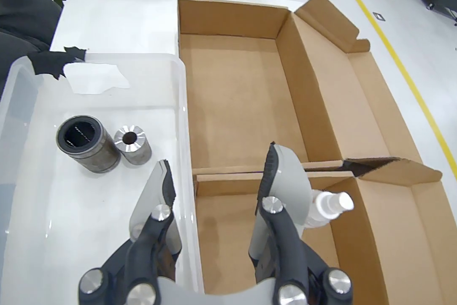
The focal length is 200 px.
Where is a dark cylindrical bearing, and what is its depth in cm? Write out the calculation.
Pixel: (84, 149)
Opposite edges: (77, 161), (102, 126)
Span in the image = sqrt((102 - 77)^2 + (161 - 126)^2) = 43 px
Physical span ≈ 5.2 cm
Distance = focal length * physical span / span in the image = 200 * 5.2 / 43 = 24.2 cm
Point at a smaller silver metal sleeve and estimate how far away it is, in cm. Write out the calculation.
Pixel: (132, 145)
Opposite edges: (122, 127), (145, 162)
Span in the image = sqrt((145 - 122)^2 + (162 - 127)^2) = 42 px
Physical span ≈ 5.8 cm
Distance = focal length * physical span / span in the image = 200 * 5.8 / 42 = 27.6 cm
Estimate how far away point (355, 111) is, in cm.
36.4
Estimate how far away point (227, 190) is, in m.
0.279
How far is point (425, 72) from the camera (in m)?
1.624
